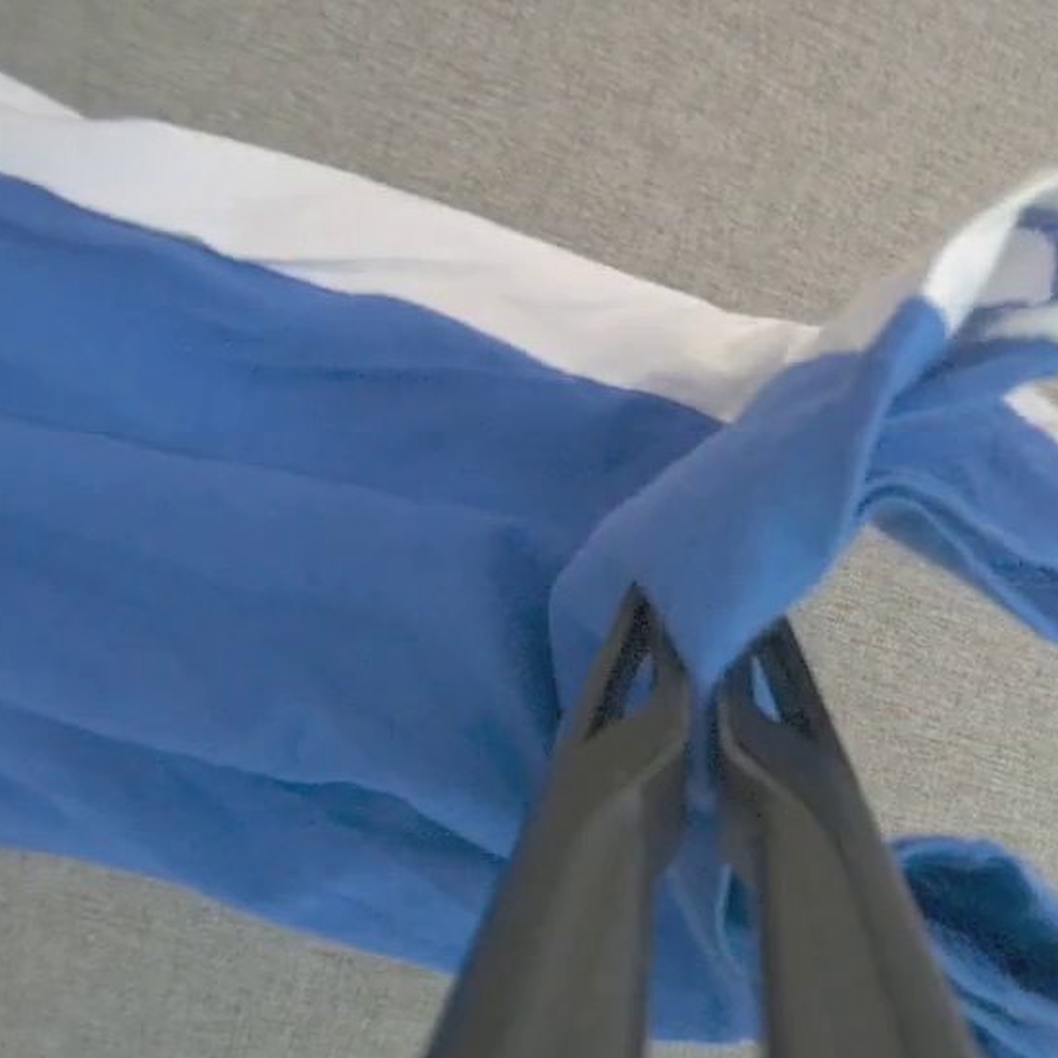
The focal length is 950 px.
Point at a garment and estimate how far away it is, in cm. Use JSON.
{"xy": [70, 482], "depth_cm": 15.9}
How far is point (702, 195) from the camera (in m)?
0.207
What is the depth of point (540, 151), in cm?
20.0
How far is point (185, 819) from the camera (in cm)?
17.4
